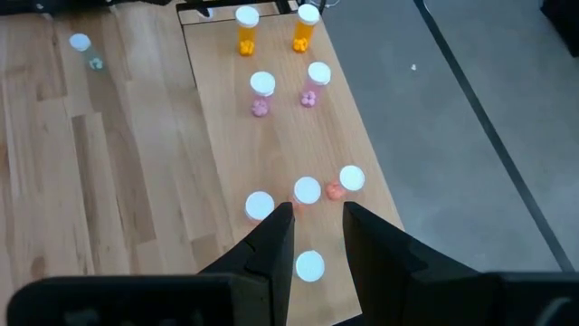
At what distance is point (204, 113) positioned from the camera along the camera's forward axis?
35.4cm

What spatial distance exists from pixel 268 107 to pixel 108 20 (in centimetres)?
40.6

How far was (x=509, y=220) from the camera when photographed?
4.950ft

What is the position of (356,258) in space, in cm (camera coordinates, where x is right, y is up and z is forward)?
(1.9, -2.9, 8.9)

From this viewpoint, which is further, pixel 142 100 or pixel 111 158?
pixel 142 100

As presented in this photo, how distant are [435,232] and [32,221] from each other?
1.48 metres

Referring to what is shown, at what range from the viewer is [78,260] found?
40.8 centimetres

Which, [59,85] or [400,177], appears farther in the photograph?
[400,177]

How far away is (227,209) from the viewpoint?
323 mm

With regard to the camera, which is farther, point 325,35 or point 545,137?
point 545,137

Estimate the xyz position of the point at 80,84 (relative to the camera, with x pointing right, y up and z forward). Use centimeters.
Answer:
(-36.0, 13.1, 48.6)

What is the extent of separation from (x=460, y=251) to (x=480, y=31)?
146.3 cm

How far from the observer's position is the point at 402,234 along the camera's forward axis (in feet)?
0.25

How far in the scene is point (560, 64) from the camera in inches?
76.49

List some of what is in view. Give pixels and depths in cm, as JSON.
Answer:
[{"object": "teal bottle", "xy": [310, 265], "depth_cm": 25.8}]

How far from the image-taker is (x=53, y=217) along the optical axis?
419 millimetres

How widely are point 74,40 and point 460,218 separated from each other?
1621mm

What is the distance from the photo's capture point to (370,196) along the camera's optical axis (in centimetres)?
35.7
